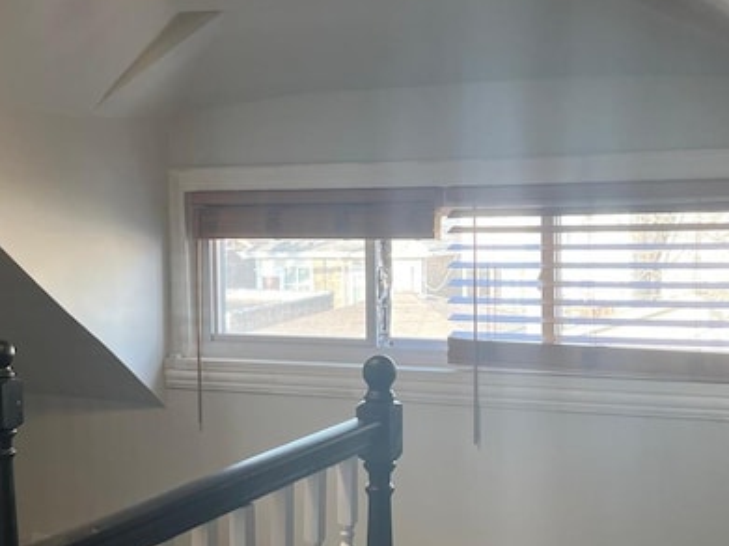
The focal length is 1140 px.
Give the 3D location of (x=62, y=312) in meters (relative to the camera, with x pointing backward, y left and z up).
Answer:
(-3.33, 0.89, -0.11)

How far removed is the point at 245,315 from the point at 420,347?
635 millimetres

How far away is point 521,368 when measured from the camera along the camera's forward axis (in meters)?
3.35

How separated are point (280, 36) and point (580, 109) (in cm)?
86

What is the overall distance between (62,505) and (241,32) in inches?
71.3

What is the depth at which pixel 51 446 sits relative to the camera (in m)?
3.95

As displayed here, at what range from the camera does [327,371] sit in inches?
141

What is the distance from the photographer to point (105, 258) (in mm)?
3463

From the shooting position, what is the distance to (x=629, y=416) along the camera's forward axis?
127 inches

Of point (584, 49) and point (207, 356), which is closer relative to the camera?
point (584, 49)

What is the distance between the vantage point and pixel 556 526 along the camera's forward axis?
3322 millimetres

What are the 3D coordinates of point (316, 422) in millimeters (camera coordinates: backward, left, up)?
(-3596, 153, -471)

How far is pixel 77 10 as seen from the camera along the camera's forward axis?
273cm

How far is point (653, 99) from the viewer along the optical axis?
3.13 m

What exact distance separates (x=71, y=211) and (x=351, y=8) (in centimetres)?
101

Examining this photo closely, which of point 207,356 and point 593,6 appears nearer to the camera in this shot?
point 593,6

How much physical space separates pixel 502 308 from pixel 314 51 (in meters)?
0.93

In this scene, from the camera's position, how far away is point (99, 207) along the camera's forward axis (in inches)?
134

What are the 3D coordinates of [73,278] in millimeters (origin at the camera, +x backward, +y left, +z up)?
(-3328, 852, -16)

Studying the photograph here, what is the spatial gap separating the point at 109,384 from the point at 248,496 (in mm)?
2161

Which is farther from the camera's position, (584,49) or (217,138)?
(217,138)
